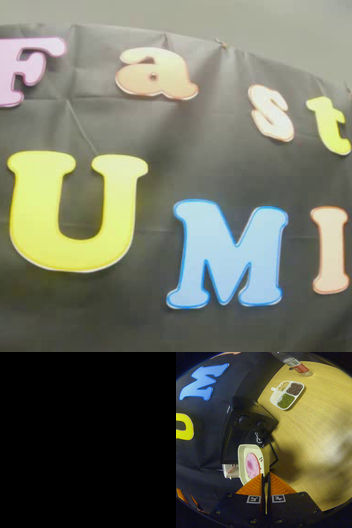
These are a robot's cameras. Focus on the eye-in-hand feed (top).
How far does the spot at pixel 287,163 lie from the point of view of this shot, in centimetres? 95.1 cm
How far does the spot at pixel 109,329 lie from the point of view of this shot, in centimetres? 60.4 cm
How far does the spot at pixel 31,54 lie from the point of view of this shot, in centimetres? 84.4 cm
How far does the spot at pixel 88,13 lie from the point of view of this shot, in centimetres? 182.4 cm
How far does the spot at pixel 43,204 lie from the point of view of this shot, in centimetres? 65.7 cm
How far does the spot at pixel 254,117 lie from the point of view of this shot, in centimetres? 97.4 cm
